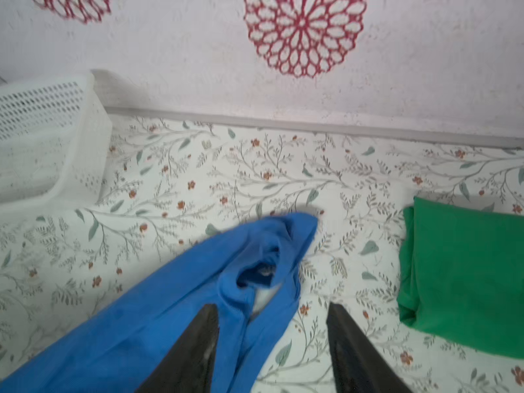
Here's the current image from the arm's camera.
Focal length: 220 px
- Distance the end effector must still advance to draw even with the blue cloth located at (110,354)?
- Approximately 11.4 cm.
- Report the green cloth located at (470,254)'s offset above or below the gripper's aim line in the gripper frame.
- 11.1 cm down.
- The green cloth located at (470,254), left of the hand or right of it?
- Right.
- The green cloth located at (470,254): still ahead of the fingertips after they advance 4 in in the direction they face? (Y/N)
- Y.
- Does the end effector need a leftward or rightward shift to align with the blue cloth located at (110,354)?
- Left.
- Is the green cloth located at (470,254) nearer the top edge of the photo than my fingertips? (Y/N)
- Y.
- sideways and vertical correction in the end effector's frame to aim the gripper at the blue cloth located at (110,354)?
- 22.1 cm left, 23.4 cm down.
